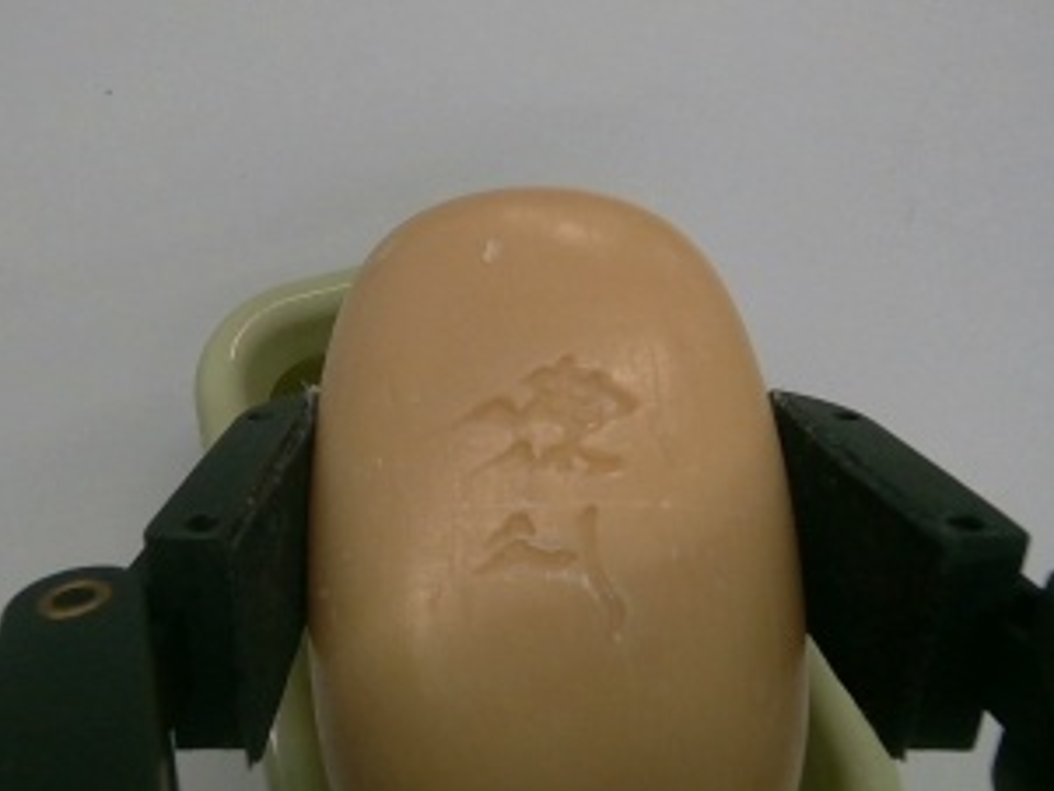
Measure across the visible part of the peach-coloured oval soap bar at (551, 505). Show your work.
Actual span ≈ 5.2 cm
Edge pixels: (313, 505), (786, 505)
Span in pixels = 786 - 313 = 473 px
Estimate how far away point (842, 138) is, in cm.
20.1
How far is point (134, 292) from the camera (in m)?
0.175
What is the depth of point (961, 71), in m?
0.213
